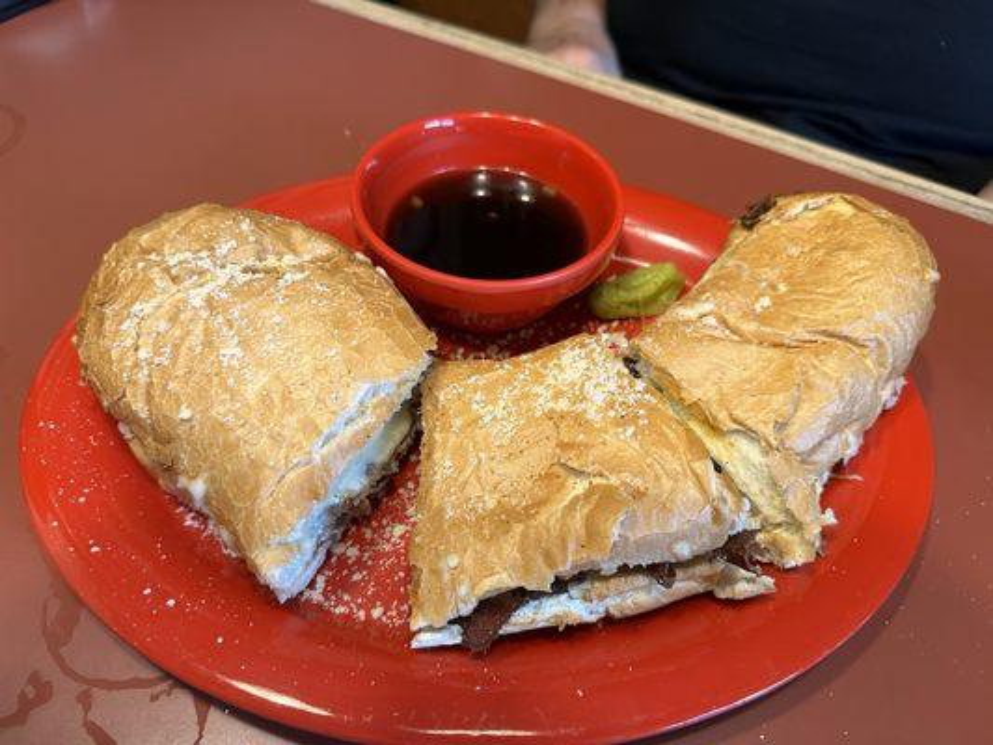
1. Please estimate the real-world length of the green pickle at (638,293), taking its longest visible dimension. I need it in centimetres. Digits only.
3
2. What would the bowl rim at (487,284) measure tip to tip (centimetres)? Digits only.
8
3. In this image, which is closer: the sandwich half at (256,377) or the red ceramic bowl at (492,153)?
sandwich half
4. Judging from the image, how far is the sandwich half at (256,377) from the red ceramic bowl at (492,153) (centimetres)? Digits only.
14
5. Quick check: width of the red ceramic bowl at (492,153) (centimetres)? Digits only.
9
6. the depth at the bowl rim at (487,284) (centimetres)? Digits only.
40
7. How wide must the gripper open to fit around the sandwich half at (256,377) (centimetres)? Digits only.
10
